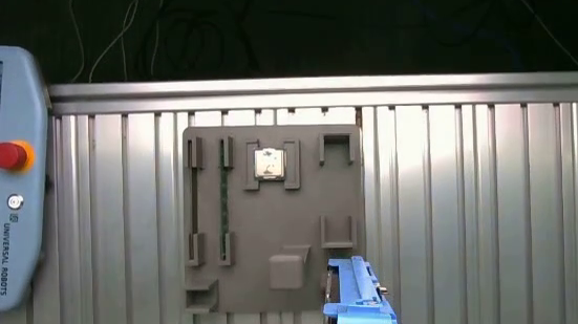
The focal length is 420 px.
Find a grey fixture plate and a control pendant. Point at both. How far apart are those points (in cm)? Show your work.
Grey fixture plate: at (274, 242), depth ≈ 47.9 cm
Control pendant: at (16, 211), depth ≈ 45.0 cm
Difference in the image plane ≈ 28.2 cm
Depth difference = 47.9 - 45.0 = 2.9 cm
Distance = √(difference in the image plane² + depth difference²) = √(28.2² + 2.9²) = 28.3 cm
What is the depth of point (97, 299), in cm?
48.6
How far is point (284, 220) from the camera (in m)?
0.479
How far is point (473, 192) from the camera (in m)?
0.487
